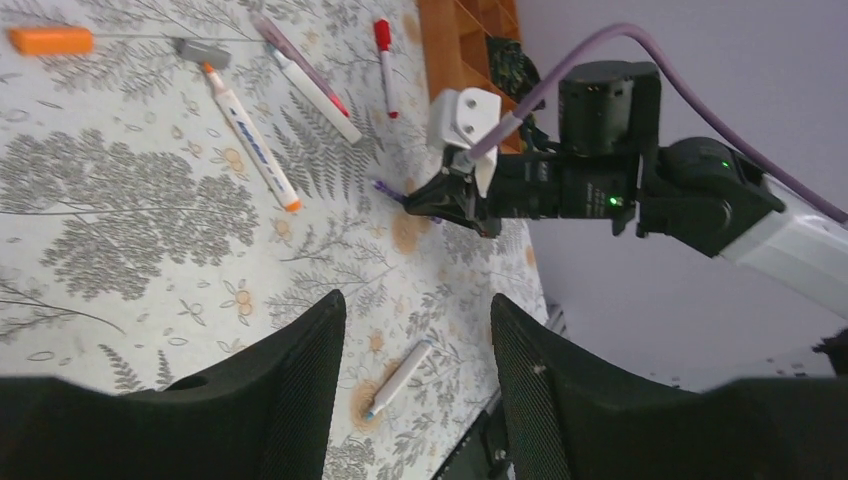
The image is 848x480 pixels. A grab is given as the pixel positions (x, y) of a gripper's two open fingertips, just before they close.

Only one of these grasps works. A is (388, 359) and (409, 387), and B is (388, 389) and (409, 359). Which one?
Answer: A

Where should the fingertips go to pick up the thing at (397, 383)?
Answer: [[394, 356], [405, 389]]

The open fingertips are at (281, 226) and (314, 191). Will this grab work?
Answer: No

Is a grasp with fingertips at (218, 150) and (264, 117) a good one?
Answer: Yes

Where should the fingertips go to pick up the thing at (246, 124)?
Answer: [[219, 147], [261, 116]]

